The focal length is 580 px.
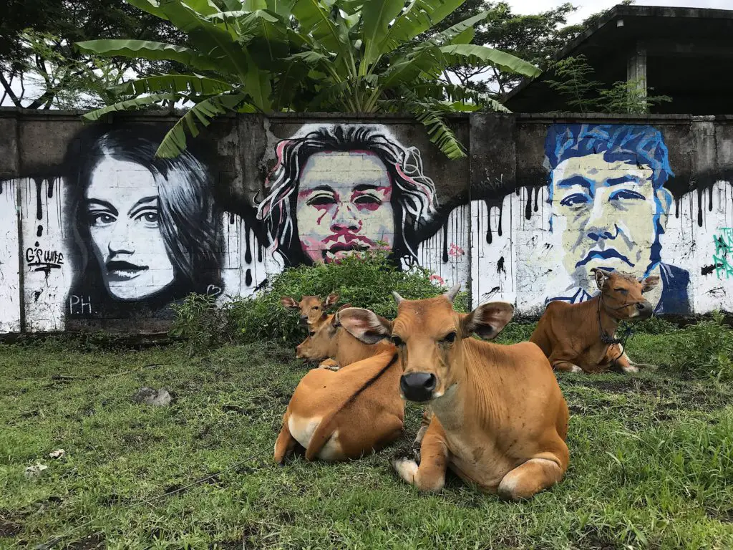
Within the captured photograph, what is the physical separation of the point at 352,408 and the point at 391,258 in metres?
5.60

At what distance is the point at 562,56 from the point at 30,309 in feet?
36.3

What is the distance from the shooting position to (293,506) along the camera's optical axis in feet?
10.00

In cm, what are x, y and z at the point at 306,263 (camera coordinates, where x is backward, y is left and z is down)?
(-905, 93, -18)

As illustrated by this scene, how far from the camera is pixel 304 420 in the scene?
12.1 ft

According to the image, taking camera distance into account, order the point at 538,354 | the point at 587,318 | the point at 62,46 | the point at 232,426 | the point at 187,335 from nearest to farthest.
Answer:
1. the point at 538,354
2. the point at 232,426
3. the point at 587,318
4. the point at 187,335
5. the point at 62,46

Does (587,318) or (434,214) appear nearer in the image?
(587,318)

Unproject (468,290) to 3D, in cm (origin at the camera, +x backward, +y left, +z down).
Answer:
(-917, -161, 24)

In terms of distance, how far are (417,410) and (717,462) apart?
2292 millimetres

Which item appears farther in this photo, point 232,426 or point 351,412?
point 232,426

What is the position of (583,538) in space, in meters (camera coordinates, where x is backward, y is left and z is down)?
(-2.55, -0.95, 1.15)

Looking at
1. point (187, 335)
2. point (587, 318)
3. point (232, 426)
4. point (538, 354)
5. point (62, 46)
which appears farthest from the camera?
point (62, 46)

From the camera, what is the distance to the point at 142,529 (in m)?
2.81

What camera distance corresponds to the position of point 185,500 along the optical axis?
3123 mm

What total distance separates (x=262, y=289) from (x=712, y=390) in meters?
6.08

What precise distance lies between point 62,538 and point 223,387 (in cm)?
283

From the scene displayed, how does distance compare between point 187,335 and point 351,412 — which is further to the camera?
point 187,335

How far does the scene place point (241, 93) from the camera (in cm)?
916

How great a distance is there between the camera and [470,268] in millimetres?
9102

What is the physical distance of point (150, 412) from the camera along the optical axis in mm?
4922

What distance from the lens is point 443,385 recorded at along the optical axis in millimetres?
2857

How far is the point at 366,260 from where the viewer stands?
318 inches

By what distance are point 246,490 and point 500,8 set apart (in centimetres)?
2179
